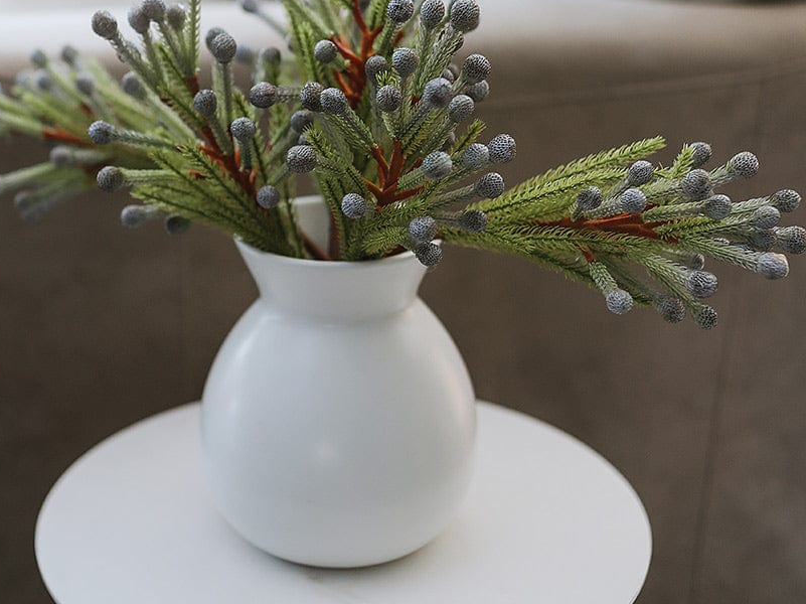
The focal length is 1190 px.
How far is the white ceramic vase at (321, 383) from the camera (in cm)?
68.2
